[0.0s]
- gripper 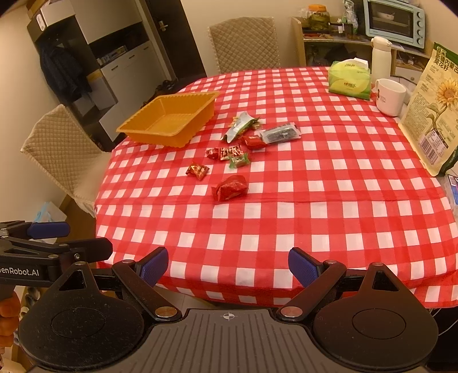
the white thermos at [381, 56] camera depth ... 41.7 centimetres
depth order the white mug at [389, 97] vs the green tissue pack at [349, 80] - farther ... the green tissue pack
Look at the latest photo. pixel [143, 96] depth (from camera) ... 251.5 centimetres
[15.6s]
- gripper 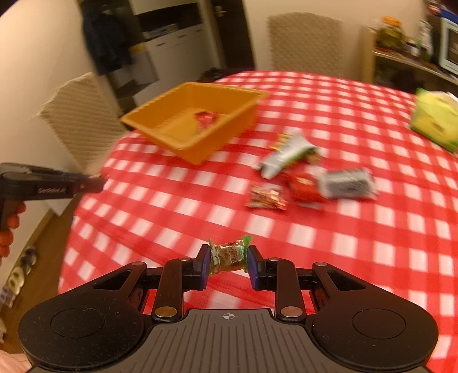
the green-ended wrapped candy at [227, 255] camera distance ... 13.8 centimetres
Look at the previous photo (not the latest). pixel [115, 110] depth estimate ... 207.2 centimetres
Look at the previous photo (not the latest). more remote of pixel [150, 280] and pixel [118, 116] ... pixel [118, 116]
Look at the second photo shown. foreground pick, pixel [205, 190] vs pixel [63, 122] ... pixel [205, 190]
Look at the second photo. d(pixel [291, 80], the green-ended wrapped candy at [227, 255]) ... 58.8 centimetres
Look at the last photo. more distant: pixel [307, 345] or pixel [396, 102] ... pixel [396, 102]
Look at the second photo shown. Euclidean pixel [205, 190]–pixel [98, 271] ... 20.5 centimetres
